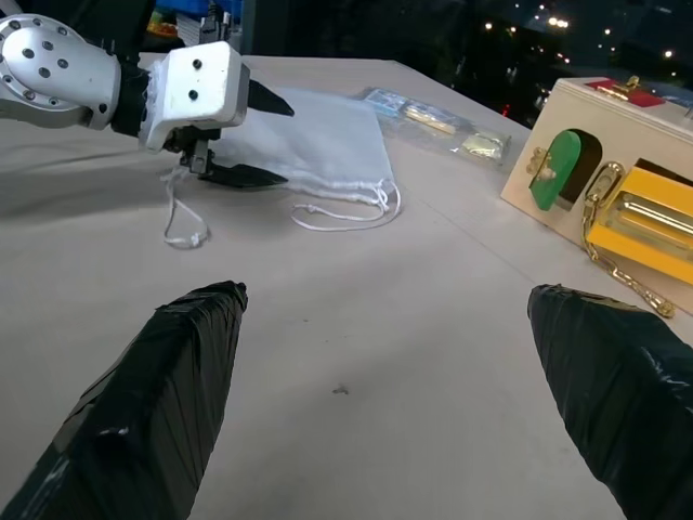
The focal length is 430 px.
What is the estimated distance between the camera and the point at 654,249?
346mm

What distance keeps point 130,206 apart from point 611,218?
1.246 ft

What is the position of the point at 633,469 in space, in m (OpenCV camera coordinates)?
(0.045, 0.033, 0.065)

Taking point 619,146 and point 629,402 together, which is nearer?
point 629,402

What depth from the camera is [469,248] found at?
36.5cm

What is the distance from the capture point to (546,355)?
3.67 inches

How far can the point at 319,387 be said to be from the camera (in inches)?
8.77

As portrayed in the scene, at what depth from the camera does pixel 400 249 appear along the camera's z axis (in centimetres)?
34.2

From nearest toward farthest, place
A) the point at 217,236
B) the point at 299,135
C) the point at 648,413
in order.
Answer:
the point at 648,413 < the point at 217,236 < the point at 299,135

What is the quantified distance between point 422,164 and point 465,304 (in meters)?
0.227

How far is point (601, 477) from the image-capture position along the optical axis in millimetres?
73

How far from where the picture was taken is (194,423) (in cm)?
7.1

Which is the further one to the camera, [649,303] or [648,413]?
[649,303]

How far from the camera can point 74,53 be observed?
25.9 cm

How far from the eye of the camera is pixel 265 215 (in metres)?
0.340

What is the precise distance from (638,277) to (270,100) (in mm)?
351

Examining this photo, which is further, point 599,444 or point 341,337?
point 341,337

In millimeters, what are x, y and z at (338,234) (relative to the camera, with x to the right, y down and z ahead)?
(-2, -19, 340)

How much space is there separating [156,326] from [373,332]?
0.654 ft

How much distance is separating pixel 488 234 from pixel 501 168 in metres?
0.166

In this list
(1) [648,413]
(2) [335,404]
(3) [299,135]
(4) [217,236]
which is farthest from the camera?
(3) [299,135]

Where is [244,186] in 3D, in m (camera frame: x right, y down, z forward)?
(-0.081, -0.060, 0.359)

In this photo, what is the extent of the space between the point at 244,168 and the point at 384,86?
41.2cm
